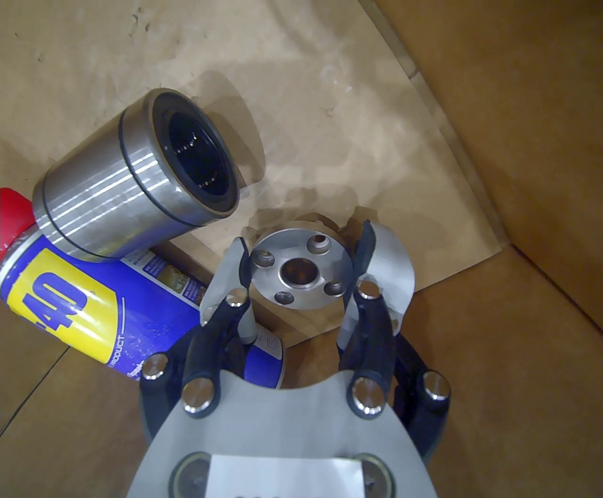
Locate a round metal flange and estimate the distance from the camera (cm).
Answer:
(301, 273), 13.7 cm

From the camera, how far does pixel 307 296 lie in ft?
0.459

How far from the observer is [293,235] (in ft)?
0.397

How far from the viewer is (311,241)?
0.412ft

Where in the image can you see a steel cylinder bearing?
(132, 179)

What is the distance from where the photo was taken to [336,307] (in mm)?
184

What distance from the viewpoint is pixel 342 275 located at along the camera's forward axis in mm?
133

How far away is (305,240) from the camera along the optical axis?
12.2 centimetres
